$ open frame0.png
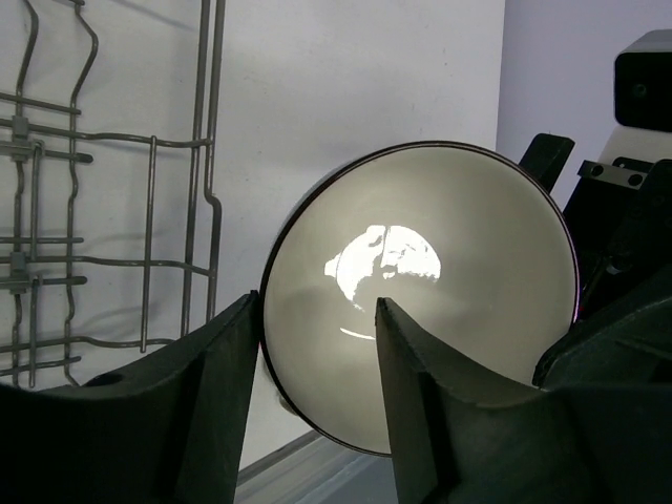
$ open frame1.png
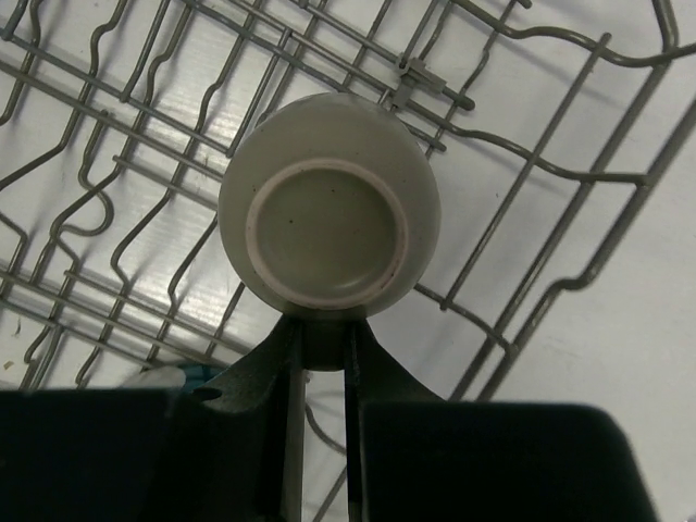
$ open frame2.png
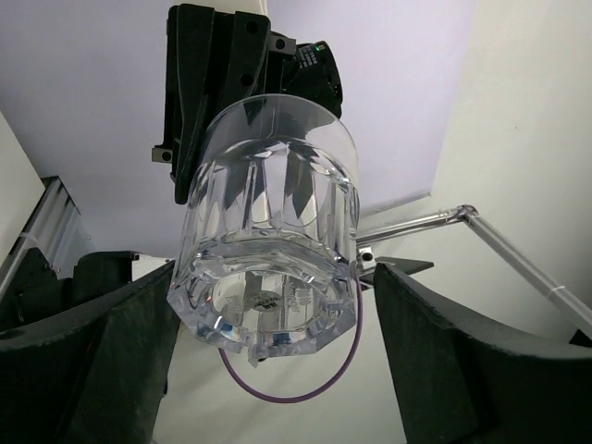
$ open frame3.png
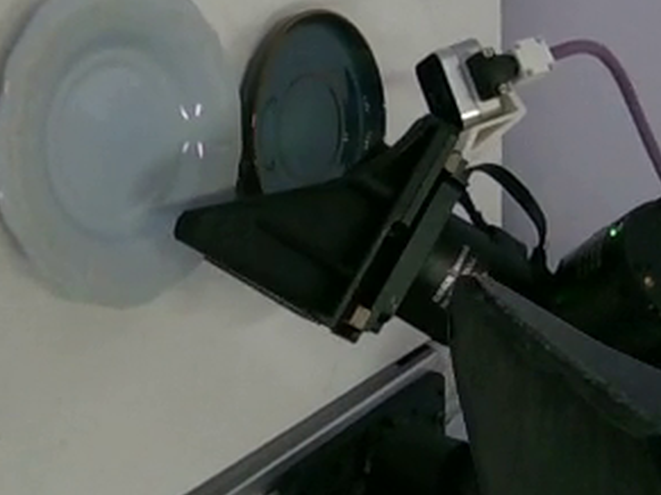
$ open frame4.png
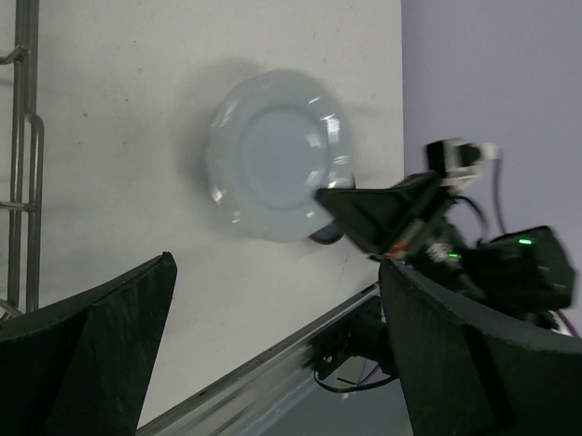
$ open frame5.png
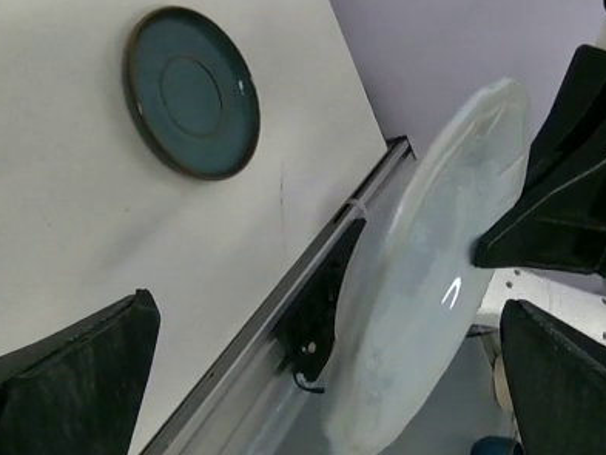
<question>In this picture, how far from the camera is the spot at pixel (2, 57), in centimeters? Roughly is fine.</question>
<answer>Around 38 cm</answer>
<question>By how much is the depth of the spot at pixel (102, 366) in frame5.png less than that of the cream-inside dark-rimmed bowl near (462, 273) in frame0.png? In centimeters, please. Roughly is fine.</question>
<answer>6 cm</answer>
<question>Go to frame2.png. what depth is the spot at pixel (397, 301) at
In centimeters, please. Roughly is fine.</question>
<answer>Around 12 cm</answer>
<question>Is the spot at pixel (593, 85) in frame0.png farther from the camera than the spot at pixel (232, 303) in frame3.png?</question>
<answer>Yep</answer>
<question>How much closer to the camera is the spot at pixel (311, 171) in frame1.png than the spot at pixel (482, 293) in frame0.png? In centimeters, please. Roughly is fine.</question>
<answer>8 cm</answer>
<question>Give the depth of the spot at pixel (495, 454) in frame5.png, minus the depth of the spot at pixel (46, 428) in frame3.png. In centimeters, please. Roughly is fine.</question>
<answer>42 cm</answer>
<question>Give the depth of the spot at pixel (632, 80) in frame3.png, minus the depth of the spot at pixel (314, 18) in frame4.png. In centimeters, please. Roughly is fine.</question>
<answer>26 cm</answer>
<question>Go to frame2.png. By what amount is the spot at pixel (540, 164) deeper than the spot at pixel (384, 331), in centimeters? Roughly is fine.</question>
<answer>Around 100 cm</answer>
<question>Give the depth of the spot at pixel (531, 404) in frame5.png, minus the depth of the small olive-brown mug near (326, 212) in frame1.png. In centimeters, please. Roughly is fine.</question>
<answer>2 cm</answer>
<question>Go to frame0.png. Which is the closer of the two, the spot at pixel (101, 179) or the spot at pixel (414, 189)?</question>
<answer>The spot at pixel (414, 189)</answer>
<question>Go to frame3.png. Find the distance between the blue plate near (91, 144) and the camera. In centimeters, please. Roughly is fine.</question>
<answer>Around 39 cm</answer>
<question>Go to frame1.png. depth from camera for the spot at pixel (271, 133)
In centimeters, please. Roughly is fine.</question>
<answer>Around 10 cm</answer>
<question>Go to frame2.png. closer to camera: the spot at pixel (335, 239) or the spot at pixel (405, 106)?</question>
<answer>The spot at pixel (335, 239)</answer>
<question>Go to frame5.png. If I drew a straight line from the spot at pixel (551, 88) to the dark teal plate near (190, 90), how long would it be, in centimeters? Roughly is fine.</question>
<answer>Around 43 cm</answer>
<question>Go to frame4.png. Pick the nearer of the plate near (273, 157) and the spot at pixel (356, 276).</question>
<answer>The plate near (273, 157)</answer>
